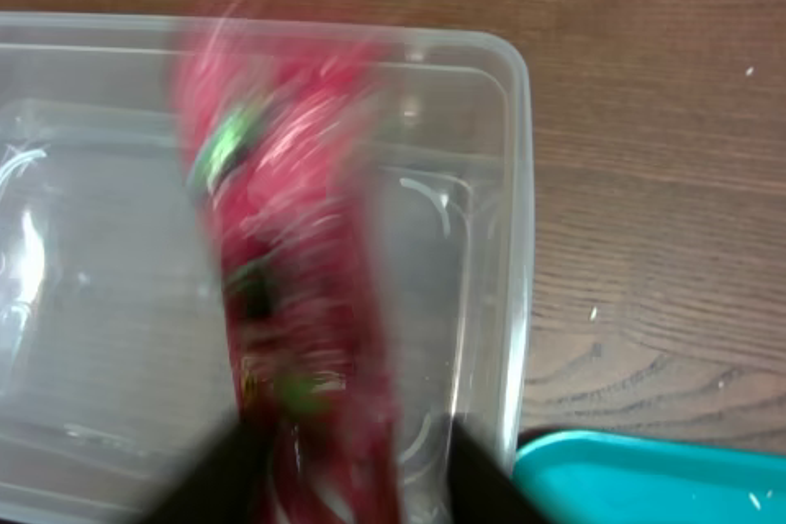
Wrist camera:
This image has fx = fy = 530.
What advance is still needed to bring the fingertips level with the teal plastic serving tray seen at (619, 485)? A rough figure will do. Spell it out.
Ninety-six millimetres
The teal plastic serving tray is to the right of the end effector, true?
Yes
